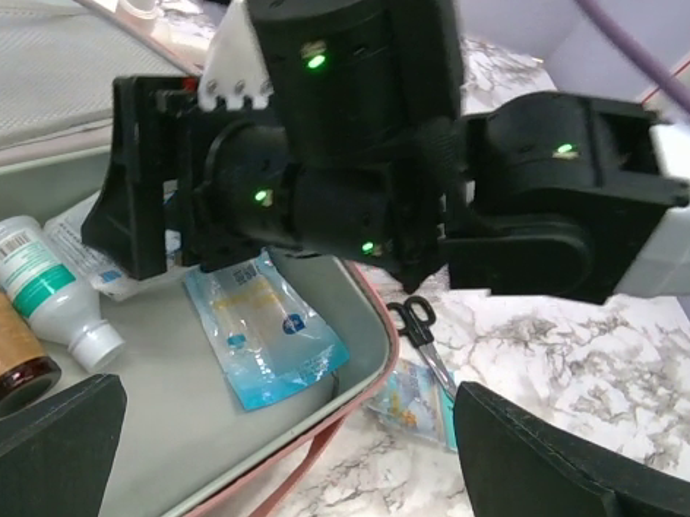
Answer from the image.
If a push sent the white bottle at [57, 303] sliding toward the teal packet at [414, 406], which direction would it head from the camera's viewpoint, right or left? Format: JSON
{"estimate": "right"}
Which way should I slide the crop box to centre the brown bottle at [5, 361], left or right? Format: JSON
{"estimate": "left"}
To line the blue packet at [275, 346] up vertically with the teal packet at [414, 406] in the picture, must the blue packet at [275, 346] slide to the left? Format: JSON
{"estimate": "no"}
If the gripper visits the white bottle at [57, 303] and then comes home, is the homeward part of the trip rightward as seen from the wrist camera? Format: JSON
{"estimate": "yes"}
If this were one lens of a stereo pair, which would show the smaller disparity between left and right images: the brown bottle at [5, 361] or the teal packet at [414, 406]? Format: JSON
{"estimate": "the teal packet"}
